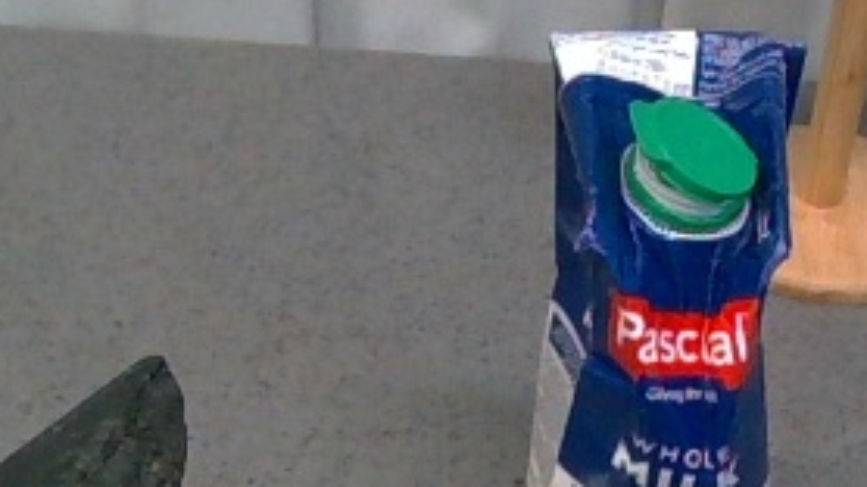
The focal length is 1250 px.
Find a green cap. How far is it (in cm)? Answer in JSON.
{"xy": [693, 173], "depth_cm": 28.7}
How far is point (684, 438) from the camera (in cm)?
29.4
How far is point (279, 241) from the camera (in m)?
0.569
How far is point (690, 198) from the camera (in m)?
0.288
